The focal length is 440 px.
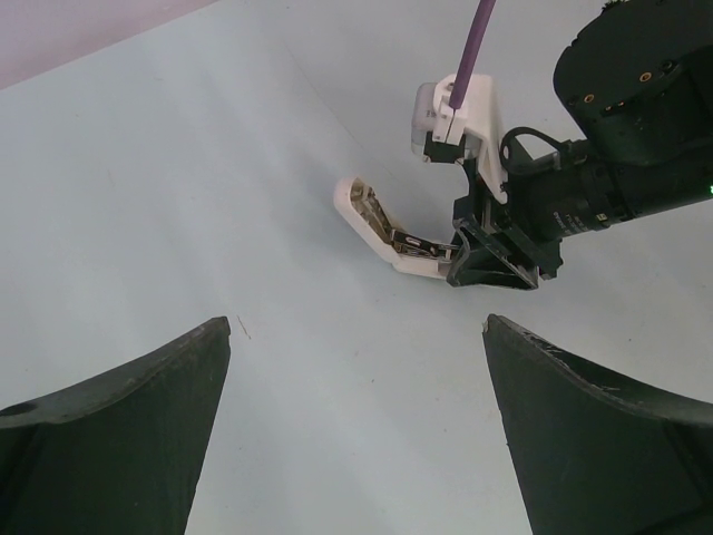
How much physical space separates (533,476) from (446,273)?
0.27 metres

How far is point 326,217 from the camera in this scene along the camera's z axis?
1.365 feet

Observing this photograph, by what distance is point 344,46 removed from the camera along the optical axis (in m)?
0.49

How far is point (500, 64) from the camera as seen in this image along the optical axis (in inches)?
18.98

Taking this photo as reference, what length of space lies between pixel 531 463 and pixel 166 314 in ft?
1.13

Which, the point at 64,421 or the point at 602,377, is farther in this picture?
the point at 602,377

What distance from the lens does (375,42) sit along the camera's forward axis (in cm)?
49.1

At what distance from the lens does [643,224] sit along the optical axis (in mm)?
416

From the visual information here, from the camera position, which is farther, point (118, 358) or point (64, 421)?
point (118, 358)

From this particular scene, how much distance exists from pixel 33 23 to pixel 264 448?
0.47 meters

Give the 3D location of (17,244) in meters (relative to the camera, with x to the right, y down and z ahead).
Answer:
(-0.320, -0.025, 0.402)

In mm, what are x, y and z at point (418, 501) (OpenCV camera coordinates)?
(45, 178, 334)

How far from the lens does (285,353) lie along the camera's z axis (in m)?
0.37

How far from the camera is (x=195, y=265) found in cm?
39.8

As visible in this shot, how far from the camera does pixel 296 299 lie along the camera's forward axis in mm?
388

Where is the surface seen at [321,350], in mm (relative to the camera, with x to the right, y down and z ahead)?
(-33, 68, 373)

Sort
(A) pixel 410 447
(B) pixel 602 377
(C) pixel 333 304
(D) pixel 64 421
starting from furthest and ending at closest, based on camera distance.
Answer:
(C) pixel 333 304
(A) pixel 410 447
(B) pixel 602 377
(D) pixel 64 421

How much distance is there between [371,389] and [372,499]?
83 millimetres

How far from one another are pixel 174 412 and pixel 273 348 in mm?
269

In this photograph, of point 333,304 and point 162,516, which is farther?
point 333,304

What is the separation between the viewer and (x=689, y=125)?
19.9 centimetres

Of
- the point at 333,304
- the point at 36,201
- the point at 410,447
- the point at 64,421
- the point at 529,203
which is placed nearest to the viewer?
the point at 64,421

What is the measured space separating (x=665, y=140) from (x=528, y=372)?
16.3cm
